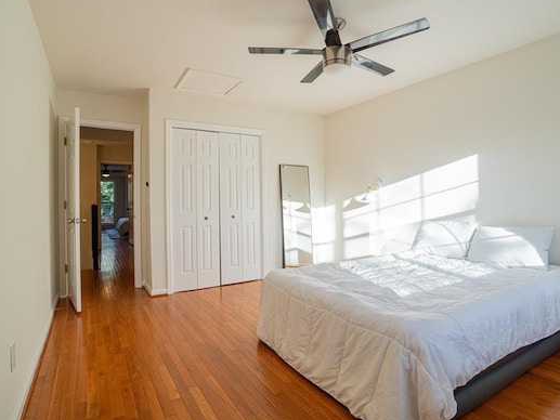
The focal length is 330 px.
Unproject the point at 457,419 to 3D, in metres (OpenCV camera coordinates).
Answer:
(0.96, 1.13, 1.76)

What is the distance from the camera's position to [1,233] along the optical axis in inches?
68.5

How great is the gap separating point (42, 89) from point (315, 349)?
3.23 metres

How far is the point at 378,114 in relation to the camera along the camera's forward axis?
4.58m

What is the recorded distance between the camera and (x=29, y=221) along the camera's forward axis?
247cm

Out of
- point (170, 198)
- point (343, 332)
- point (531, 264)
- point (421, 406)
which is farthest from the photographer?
point (170, 198)

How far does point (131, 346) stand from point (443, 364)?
2370mm

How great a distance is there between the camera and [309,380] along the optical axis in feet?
7.07

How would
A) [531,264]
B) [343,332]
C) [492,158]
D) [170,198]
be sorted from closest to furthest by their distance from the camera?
[343,332] < [531,264] < [492,158] < [170,198]

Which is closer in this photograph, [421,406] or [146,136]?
[421,406]

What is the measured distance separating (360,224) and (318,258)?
0.99 metres

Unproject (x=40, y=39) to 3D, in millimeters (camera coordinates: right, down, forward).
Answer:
(-2035, -1456, 2858)

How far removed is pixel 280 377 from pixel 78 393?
1.27m

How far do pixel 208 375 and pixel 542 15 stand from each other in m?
3.73

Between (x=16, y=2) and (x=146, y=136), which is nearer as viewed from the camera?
(x=16, y=2)

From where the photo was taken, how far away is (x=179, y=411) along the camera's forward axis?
192 centimetres

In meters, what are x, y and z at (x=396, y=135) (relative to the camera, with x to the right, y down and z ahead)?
(1.56, -0.99, 4.31)

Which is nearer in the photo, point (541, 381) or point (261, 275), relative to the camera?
point (541, 381)

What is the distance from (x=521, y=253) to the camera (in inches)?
111

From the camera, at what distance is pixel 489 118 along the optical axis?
131 inches

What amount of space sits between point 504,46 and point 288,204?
3.30 meters

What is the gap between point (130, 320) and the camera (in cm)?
336

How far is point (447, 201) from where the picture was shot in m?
3.73
